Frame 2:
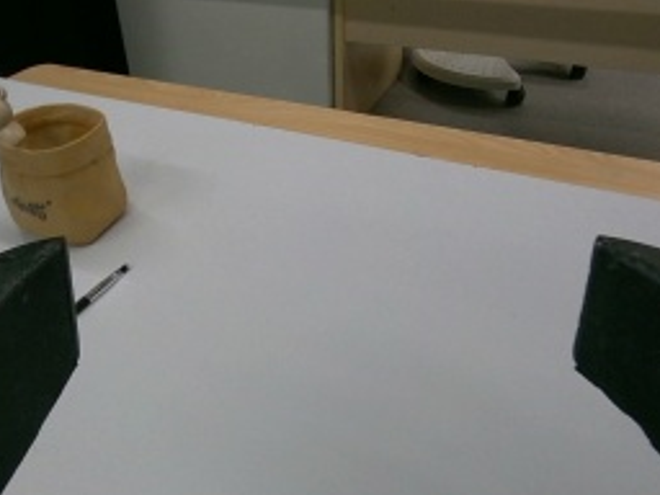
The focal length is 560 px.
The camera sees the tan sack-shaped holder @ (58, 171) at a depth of 35.4 cm.
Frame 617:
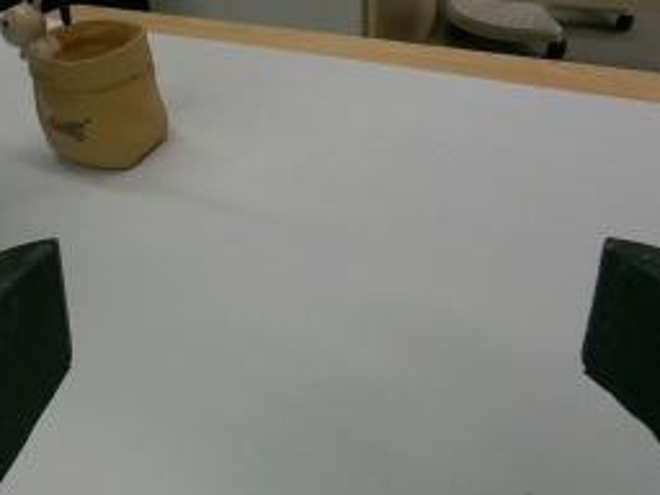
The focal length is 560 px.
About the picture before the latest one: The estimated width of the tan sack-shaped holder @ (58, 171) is 8.0 cm.
